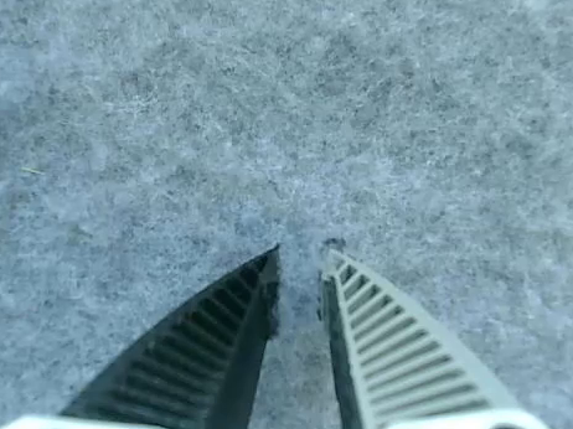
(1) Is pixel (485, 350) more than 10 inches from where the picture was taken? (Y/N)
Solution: N
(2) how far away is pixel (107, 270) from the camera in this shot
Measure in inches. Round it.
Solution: 6 inches
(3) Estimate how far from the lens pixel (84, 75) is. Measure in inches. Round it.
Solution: 6 inches
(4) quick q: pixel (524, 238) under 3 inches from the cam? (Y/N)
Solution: N
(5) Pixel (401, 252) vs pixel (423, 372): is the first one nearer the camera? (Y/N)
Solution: N
